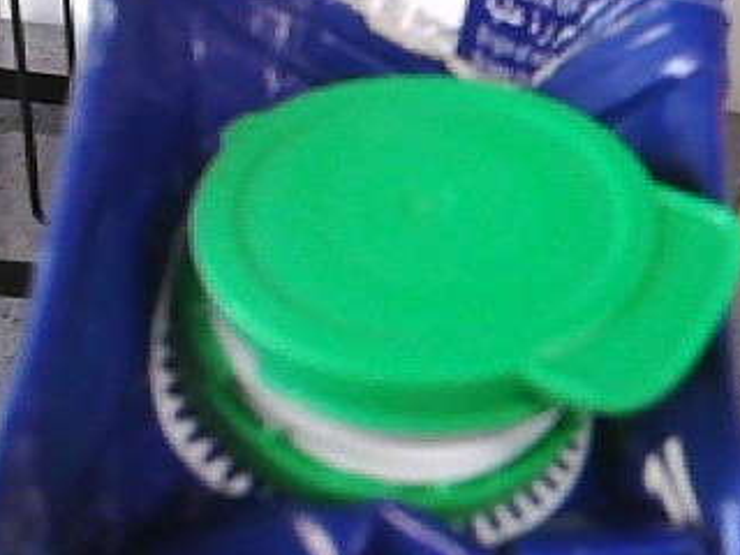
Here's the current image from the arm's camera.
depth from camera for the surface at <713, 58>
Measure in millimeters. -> 79
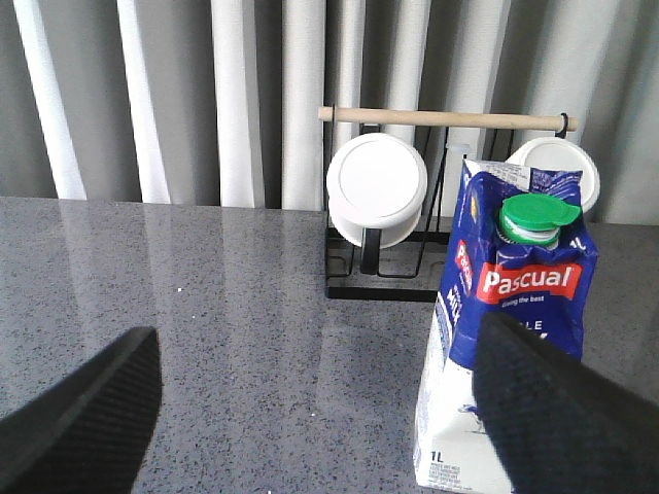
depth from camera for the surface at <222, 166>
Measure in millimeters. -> 668
